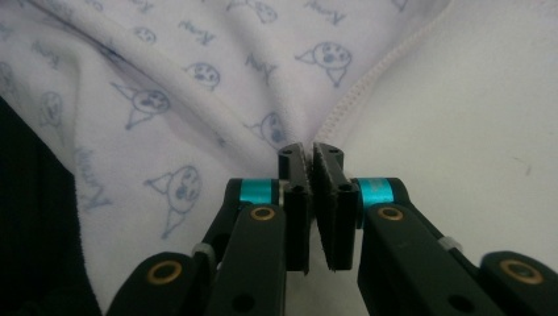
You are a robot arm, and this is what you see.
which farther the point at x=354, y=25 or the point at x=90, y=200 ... The point at x=354, y=25
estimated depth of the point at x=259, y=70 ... 5.5 inches
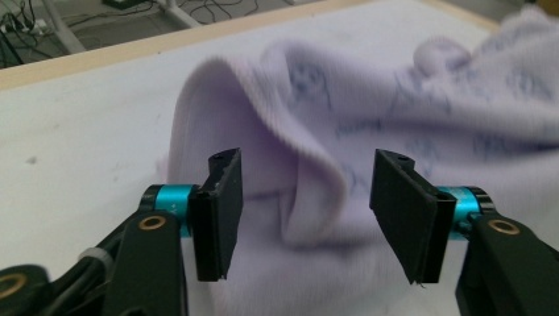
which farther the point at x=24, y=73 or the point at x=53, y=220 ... The point at x=24, y=73
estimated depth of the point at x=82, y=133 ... 8.0 inches
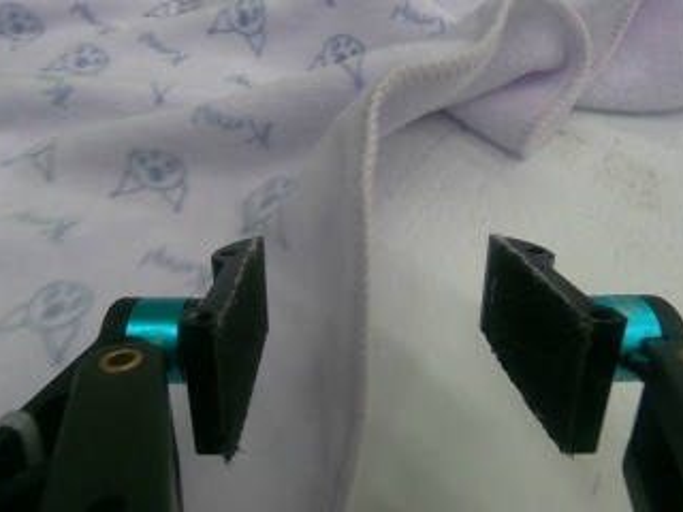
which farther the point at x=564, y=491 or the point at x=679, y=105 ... The point at x=679, y=105
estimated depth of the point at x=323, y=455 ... 4.6 inches
